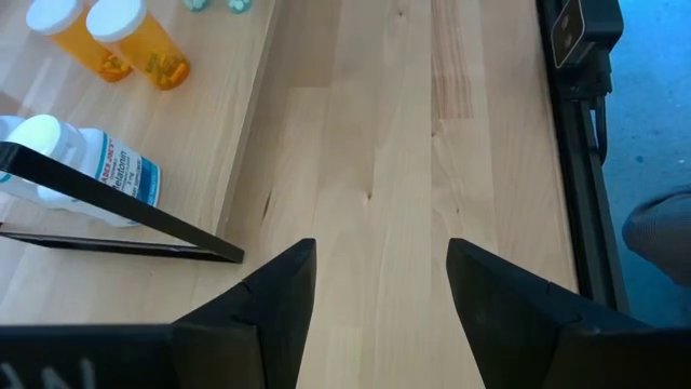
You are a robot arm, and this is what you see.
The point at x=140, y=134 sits 29.5 centimetres from the camera.
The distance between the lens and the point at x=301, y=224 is 29.0 centimetres.
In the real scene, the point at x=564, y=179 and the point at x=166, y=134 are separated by 32.2 centimetres, point to point.
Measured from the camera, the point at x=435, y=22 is 34.7 centimetres away.
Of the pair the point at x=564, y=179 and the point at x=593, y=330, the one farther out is the point at x=564, y=179.
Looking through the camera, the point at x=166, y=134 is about 28.9 centimetres away.
